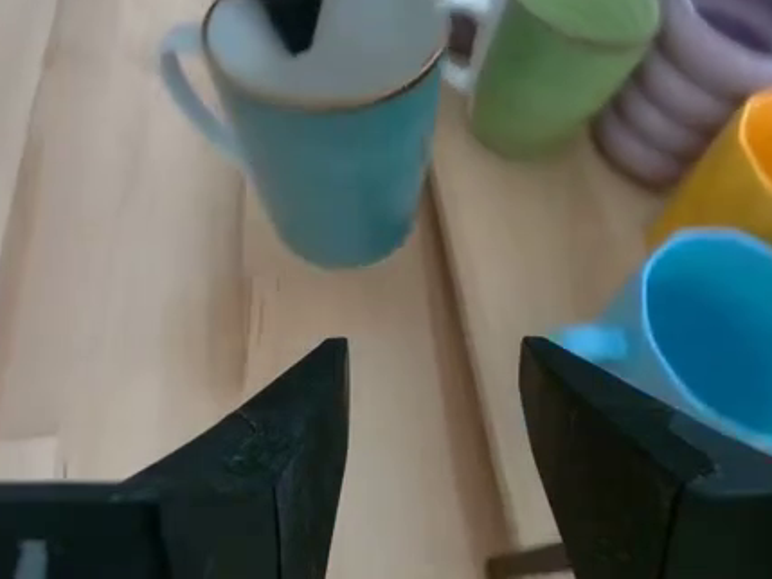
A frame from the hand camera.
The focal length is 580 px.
Question: In the photo, is the wooden rack at (508, 274) right or left of the pale blue-green mug at (328, 130)?
Answer: Right.

Question: Horizontally in the photo, is the path from the pale blue-green mug at (328, 130) to the blue mug at (742, 337) to the right or to the left?
Answer: Right.

Question: Which way across the photo must the green mug at (562, 49) be dragged so that it reaches the blue mug at (742, 337)? Answer right or left.
Answer: Right.

Question: What vertical direction in the picture is the pale blue-green mug at (328, 130) from the blue mug at (742, 337), up or down?
Answer: Up.

Question: On screen, must the wooden rack at (508, 274) move down or up to reach the pale blue-green mug at (328, 130)?
Answer: Up.

Question: If the robot picked up the green mug at (562, 49) and carried it over to the wooden rack at (508, 274), would it move up or down in the image?
Answer: Down.

